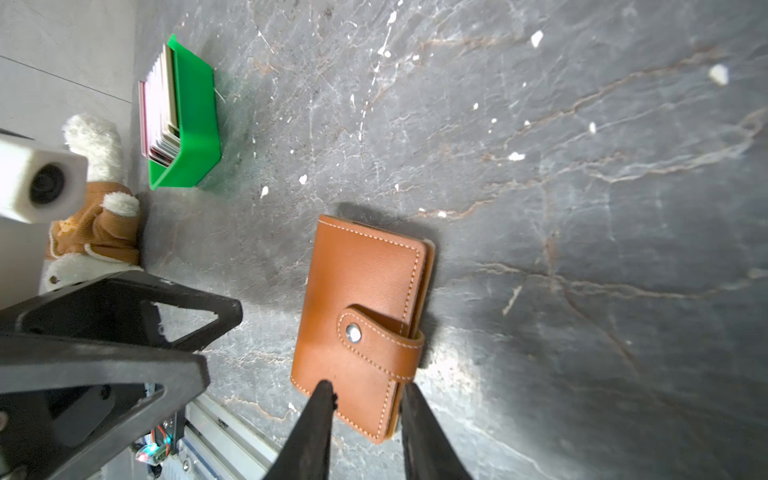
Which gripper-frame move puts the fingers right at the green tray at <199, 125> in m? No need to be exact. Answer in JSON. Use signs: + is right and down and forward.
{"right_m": -0.17, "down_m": -0.06, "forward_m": 0.23}

